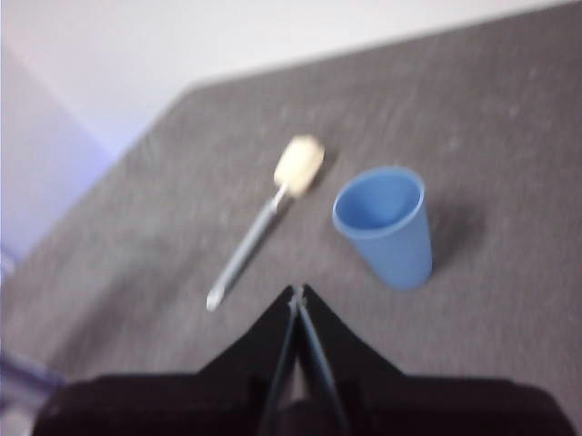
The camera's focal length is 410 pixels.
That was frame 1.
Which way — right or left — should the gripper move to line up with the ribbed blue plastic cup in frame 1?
Right.

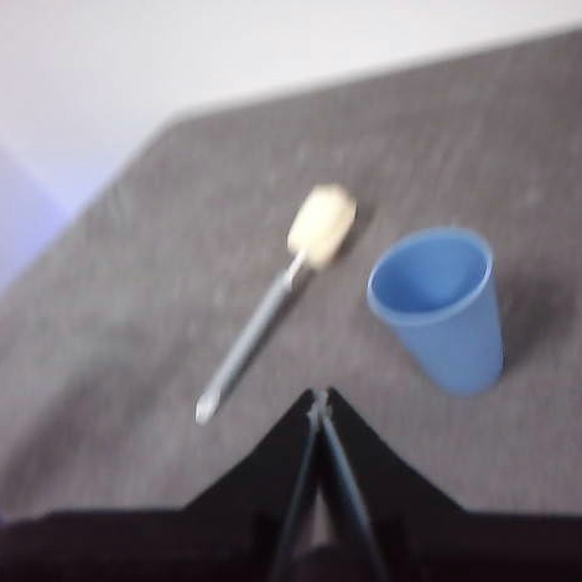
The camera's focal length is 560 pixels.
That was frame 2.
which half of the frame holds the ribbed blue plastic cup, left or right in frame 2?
Right.

